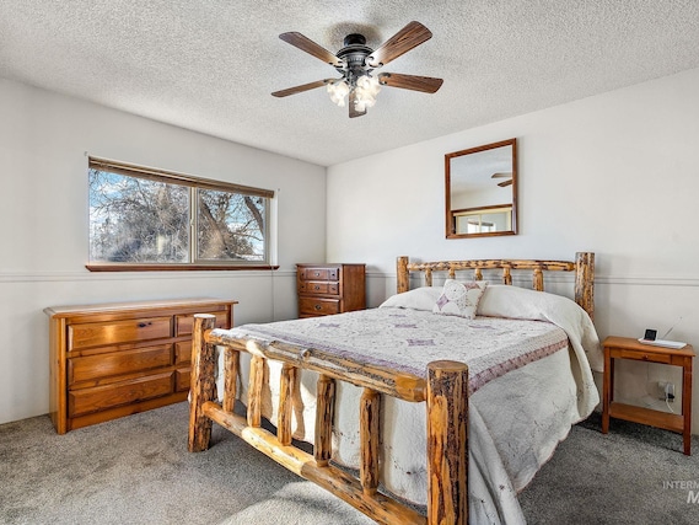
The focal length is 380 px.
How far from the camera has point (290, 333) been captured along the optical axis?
226cm

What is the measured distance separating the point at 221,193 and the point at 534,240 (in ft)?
10.7

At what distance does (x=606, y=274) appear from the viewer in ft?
9.60

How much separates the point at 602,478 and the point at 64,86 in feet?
14.5

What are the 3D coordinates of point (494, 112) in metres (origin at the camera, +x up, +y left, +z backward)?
(1.33, -1.29, -3.33)

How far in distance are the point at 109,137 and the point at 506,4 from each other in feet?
10.5

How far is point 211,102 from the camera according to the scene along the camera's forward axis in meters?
3.14

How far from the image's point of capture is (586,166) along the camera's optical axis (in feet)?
9.96

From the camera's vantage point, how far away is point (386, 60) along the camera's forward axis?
2081mm

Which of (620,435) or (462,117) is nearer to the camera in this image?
(620,435)

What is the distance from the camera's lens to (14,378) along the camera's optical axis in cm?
285

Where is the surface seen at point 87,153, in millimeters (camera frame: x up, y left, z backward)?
(911, 2178, -3199)

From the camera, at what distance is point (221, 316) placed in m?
3.49

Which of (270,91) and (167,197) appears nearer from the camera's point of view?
(270,91)

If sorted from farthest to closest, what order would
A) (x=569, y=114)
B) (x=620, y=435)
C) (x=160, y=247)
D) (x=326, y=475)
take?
(x=160, y=247) → (x=569, y=114) → (x=620, y=435) → (x=326, y=475)

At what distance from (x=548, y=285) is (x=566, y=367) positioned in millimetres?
1104

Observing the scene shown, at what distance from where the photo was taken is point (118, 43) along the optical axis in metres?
2.33

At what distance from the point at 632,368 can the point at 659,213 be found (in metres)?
1.17

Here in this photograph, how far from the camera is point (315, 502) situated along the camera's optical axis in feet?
6.02

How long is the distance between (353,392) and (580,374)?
5.83 feet

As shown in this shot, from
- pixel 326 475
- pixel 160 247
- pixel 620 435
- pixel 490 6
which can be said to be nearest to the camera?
pixel 326 475

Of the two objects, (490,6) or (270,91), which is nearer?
(490,6)

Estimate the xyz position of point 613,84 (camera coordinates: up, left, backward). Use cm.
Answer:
(134, -199, -279)
